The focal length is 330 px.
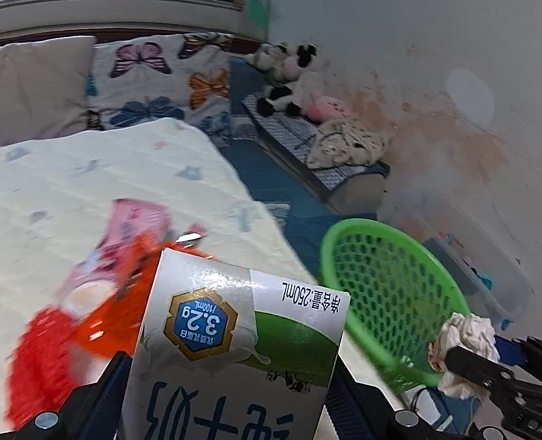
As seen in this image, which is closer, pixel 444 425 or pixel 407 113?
pixel 444 425

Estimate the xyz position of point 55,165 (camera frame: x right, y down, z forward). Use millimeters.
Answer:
(-310, -93, 400)

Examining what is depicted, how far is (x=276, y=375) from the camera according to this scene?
0.292 ft

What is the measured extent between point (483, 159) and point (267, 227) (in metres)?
0.840

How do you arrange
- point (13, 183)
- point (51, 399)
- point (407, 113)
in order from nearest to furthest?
point (51, 399) < point (13, 183) < point (407, 113)

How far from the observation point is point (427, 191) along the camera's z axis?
3.244ft

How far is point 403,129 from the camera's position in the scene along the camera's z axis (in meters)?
1.093

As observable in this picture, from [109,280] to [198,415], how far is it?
0.625ft

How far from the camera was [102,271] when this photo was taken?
244 mm

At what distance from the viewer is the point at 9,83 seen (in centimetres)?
74.0

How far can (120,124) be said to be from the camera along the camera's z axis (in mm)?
1020

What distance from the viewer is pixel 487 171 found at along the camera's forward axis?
33.38 inches

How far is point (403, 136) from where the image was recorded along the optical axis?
1.099 metres

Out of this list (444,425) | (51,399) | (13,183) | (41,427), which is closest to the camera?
(41,427)

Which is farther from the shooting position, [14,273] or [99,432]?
[14,273]

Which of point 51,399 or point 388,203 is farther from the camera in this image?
point 388,203

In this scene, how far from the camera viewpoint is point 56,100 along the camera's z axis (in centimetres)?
86.0

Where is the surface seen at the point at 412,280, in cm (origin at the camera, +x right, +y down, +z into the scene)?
(24.6, 9.4, 51.6)

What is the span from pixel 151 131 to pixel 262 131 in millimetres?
897

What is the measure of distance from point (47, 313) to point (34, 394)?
64 mm

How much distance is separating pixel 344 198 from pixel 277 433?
1.055 m

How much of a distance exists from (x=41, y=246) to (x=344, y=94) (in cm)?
128.2

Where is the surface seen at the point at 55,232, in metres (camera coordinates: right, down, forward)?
(-0.233, 0.006, 0.300)
